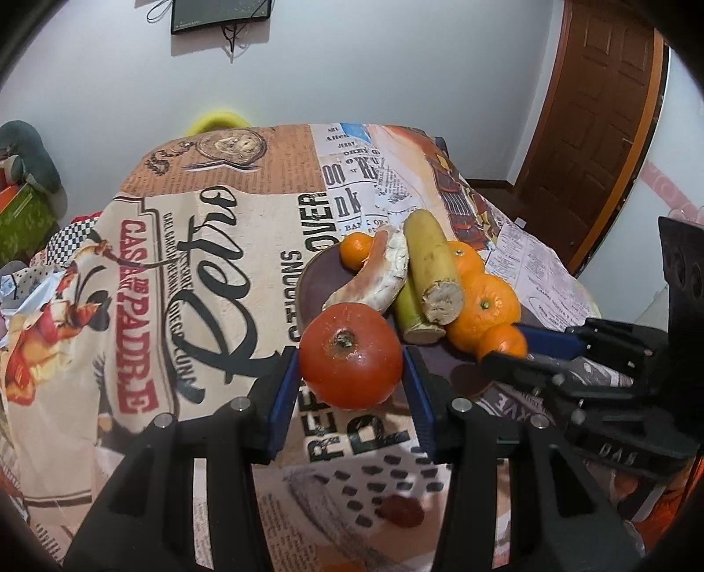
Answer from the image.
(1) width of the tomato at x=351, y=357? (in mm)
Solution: The width across the tomato at x=351, y=357 works out to 43 millimetres.
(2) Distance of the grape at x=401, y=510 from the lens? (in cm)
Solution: The estimated depth of the grape at x=401, y=510 from the camera is 11.6 centimetres.
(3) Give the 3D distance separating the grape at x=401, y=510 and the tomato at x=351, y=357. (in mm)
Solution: distance from the grape at x=401, y=510 to the tomato at x=351, y=357 is roughly 110 millimetres
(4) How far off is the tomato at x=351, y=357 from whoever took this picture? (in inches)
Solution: Relative to the camera, the tomato at x=351, y=357 sits at a depth of 4.1 inches.
